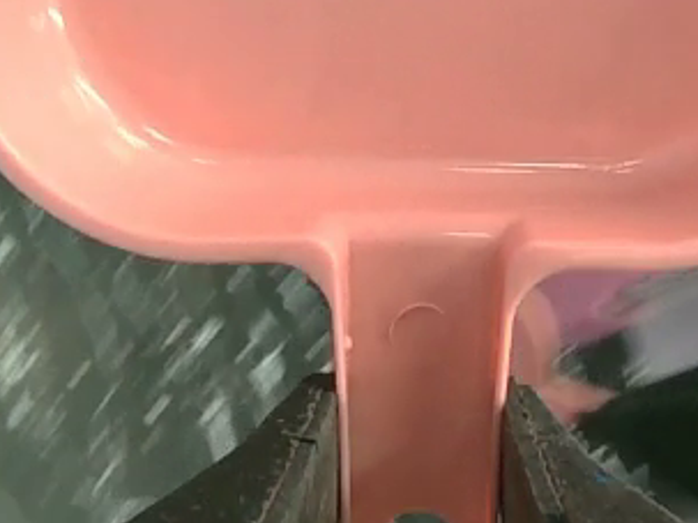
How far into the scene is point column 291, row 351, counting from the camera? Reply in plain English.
Depth: 58.9 cm.
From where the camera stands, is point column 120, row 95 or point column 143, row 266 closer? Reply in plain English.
The closer one is point column 120, row 95.
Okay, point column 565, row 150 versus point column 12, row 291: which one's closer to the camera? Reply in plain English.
Point column 565, row 150 is closest.
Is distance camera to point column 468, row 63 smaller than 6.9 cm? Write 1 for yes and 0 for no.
0
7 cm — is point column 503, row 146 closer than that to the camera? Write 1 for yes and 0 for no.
0
